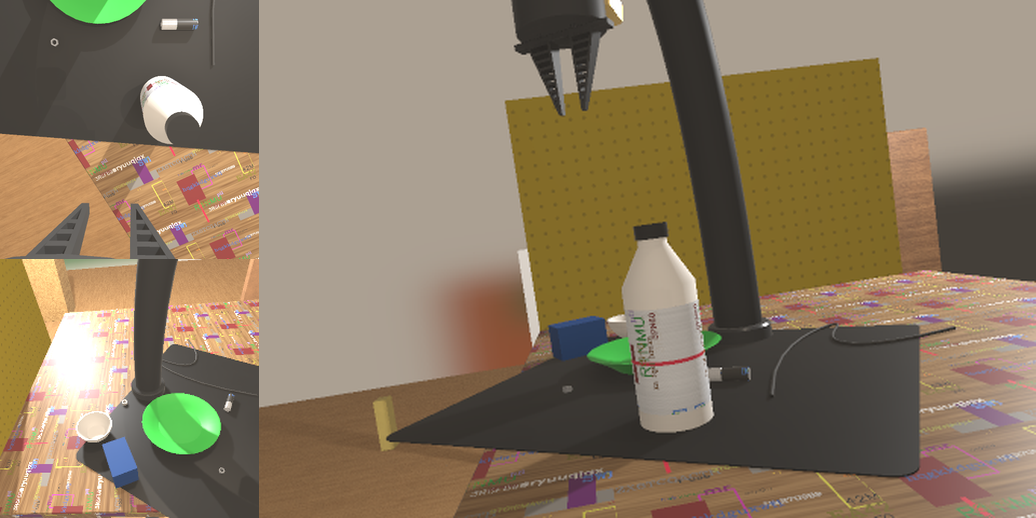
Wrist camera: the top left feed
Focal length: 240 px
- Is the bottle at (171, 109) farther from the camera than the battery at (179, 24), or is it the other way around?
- My answer is the battery.
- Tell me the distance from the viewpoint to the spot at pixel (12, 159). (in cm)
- Roughly 145.3 cm.
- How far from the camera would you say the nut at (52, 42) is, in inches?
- The depth is 14.1 in.
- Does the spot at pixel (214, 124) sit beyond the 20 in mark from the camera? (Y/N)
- N.
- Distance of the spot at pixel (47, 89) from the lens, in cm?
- The depth is 38.3 cm.
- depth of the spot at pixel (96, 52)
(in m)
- Somewhere near 0.365 m.
